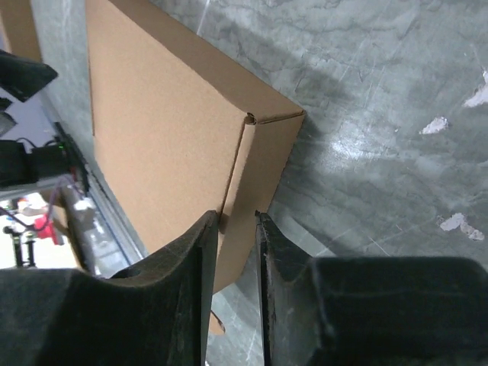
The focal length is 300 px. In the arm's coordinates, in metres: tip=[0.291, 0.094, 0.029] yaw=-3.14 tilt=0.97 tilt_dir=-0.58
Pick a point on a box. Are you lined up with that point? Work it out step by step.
Box: pixel (195, 136)
Spot straight below the gripper: (243, 214)
Gap right in the picture ≈ -0.023 m
Gap up in the picture ≈ 0.037 m
Picture right, in the arm's axes = (cos(yaw), sin(yaw)) = (cos(-3.14), sin(-3.14)) = (-1.000, -0.002)
Picture up, in the arm's axes = (-sin(yaw), cos(yaw)) = (0.002, -1.000)
Move = gap right × picture right + gap up × picture up = -0.023 × (-1.000, -0.002) + 0.037 × (0.002, -1.000) = (0.023, -0.037) m
Goal = tip + move = (0.291, 0.094) + (0.023, -0.037) = (0.314, 0.057) m
Distance to move = √(0.023² + (-0.037)²) = 0.044 m
Lined up (within 0.02 m)? 0.044 ≥ 0.02, so no
